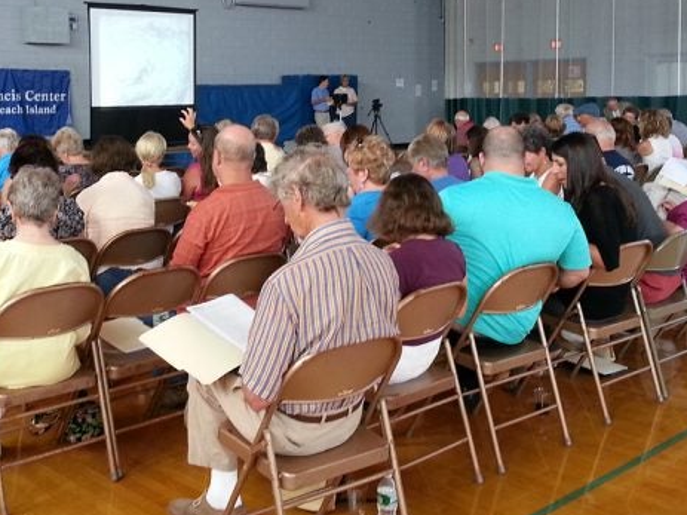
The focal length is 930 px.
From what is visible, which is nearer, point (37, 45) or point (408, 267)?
point (408, 267)

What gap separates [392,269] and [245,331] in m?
0.51

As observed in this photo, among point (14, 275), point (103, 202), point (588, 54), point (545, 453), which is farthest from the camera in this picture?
point (588, 54)

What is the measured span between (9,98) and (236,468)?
9728 millimetres

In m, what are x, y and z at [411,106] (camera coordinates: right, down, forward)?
(1.27, -2.83, 17.37)

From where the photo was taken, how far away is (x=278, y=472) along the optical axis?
2.69 metres

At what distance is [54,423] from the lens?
4.09m

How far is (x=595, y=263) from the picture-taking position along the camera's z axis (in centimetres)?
427

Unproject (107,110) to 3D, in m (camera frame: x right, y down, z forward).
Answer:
(-3.25, -2.02, 12.58)

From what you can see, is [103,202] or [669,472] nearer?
[669,472]

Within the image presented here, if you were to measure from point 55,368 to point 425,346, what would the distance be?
136 cm

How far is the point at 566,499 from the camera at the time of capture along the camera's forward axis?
3.52 m

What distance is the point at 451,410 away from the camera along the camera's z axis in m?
4.46

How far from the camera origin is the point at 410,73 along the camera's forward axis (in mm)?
17231

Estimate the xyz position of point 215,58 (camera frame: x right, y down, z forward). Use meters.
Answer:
(-1.94, -3.03, 13.98)

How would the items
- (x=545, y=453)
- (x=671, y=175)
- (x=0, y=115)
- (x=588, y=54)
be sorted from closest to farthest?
(x=545, y=453) → (x=671, y=175) → (x=0, y=115) → (x=588, y=54)

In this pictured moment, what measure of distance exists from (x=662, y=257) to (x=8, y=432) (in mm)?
3151

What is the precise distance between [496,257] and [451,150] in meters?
4.22

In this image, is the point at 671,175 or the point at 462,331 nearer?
the point at 462,331

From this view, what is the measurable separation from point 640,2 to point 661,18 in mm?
443

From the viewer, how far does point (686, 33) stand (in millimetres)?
14412

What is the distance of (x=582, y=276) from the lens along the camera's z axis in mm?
4026

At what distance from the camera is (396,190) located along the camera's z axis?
3.37 m
